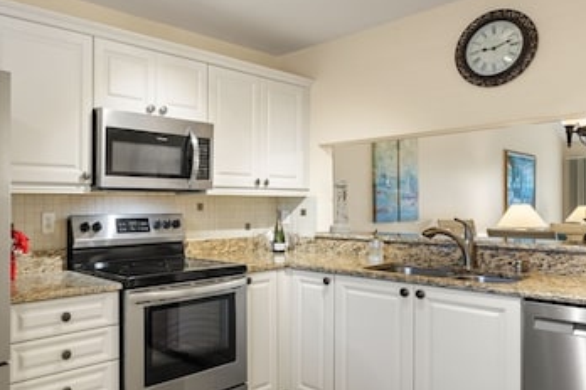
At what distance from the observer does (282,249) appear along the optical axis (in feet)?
11.9

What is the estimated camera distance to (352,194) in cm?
379

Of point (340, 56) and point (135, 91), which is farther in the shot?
point (340, 56)

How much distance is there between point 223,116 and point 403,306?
154 cm

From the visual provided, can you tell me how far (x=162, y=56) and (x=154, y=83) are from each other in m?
0.17

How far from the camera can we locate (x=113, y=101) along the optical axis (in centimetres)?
251

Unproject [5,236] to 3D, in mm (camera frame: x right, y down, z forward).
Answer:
(-1036, 148, 1627)

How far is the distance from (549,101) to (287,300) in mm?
1740

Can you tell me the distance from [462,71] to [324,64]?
102cm

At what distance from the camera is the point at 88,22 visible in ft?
7.82

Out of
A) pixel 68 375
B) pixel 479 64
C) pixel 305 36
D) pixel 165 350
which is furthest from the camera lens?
pixel 305 36

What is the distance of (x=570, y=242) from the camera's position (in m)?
2.80

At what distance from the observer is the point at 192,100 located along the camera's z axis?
2914mm

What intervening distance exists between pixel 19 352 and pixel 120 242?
3.28ft

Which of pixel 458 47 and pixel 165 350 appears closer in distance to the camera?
pixel 165 350

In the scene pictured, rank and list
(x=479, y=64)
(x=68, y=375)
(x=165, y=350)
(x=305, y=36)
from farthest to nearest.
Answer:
(x=305, y=36), (x=479, y=64), (x=165, y=350), (x=68, y=375)

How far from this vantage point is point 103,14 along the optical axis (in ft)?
9.13

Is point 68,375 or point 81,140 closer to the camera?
point 68,375

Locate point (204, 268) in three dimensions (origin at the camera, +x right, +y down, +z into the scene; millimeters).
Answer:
(-465, 380, 2484)

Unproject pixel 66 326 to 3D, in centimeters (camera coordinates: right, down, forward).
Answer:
(-96, 56, 194)

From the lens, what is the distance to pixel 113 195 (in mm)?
2774

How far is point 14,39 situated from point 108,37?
19.6 inches

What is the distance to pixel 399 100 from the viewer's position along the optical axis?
10.6ft
